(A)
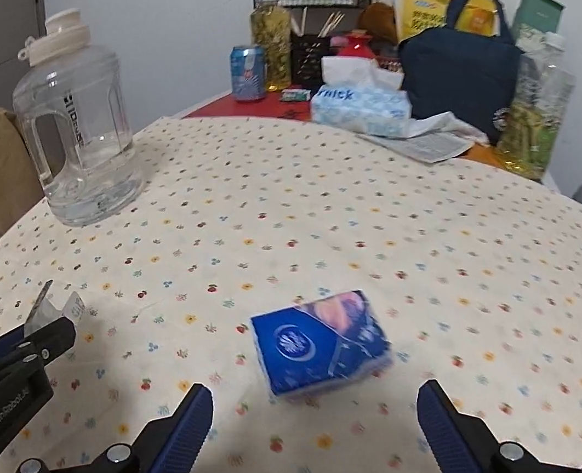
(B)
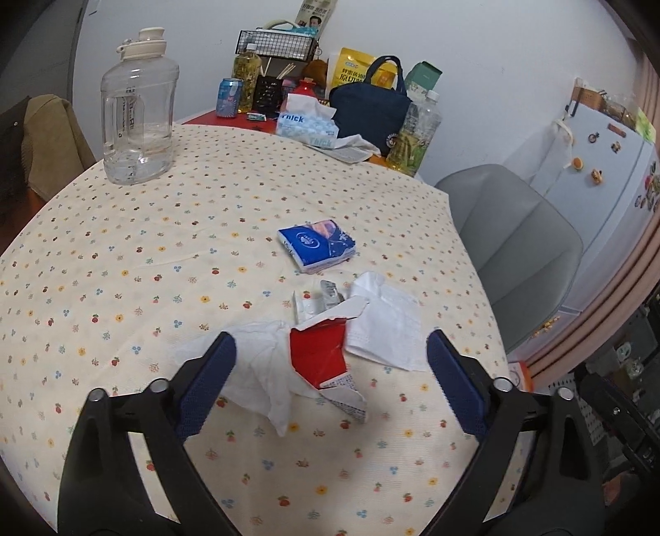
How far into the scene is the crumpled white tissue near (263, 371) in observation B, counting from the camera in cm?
16.1 centimetres
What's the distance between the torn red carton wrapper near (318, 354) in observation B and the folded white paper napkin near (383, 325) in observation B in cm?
7.0 centimetres
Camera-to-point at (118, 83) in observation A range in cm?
29.1 centimetres
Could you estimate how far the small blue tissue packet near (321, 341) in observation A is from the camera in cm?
18.1 centimetres
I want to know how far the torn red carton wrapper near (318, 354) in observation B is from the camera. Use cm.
16.8 centimetres
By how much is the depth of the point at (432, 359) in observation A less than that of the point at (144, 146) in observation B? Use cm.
6.5 centimetres
